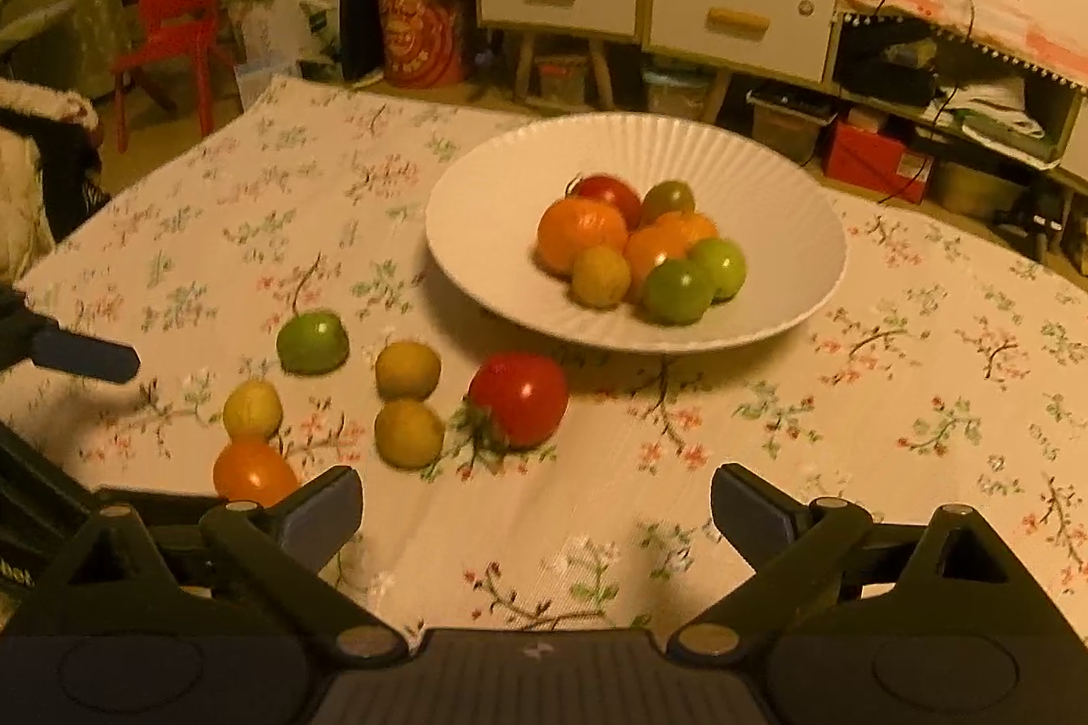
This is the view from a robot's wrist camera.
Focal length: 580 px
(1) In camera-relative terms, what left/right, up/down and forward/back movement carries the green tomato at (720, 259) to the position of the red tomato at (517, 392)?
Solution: 8.8 cm to the left / 5.4 cm down / 3.5 cm back
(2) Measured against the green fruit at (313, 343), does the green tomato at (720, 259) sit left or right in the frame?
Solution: right
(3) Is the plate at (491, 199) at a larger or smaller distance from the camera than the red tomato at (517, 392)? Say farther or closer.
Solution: farther
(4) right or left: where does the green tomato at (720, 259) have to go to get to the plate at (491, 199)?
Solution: left
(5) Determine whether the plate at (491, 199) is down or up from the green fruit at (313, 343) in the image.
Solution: up
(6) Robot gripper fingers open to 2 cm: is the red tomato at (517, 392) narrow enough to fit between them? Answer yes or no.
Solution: no
